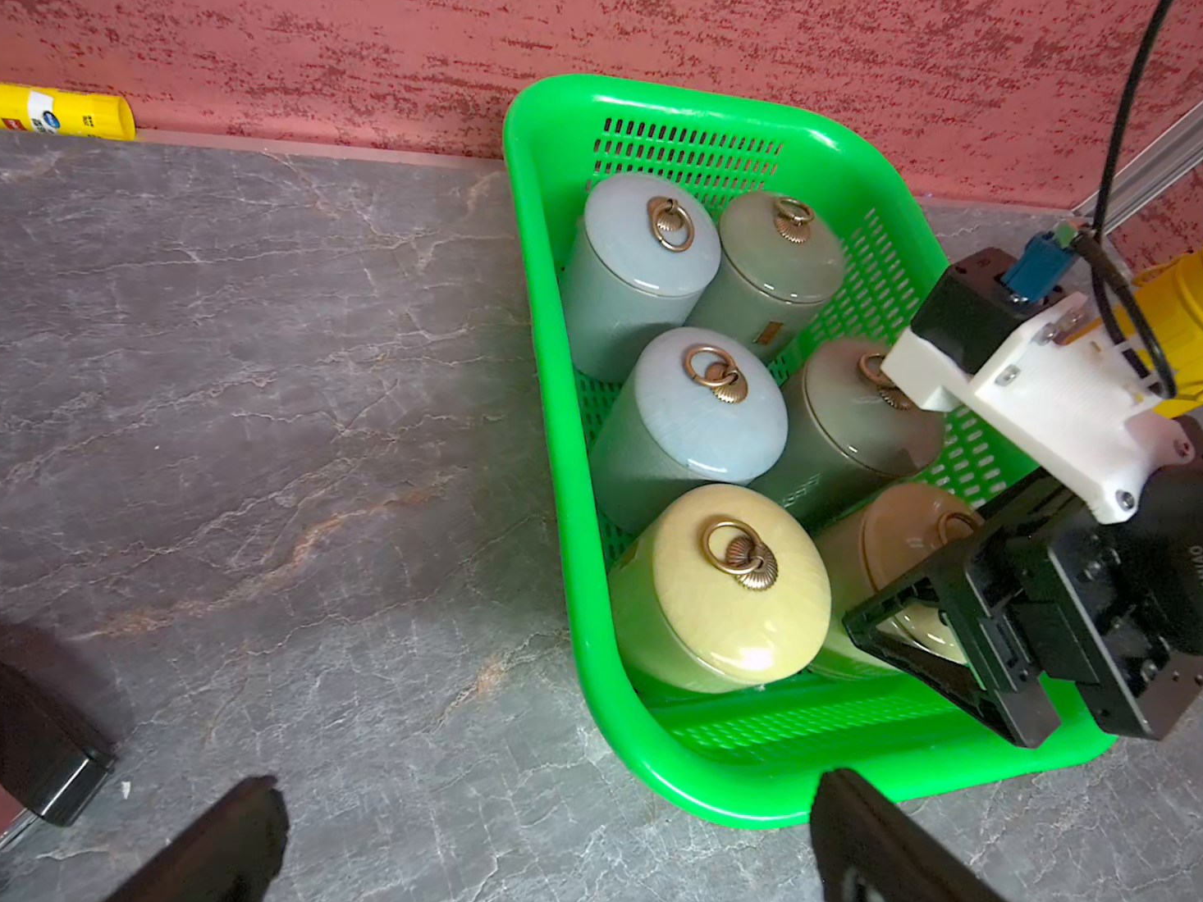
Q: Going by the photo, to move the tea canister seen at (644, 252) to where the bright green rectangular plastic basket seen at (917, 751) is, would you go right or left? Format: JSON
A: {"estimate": "right"}
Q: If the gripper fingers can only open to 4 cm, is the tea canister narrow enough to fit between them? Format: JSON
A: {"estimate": false}
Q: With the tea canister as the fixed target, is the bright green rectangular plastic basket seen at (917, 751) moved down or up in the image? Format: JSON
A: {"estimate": "up"}
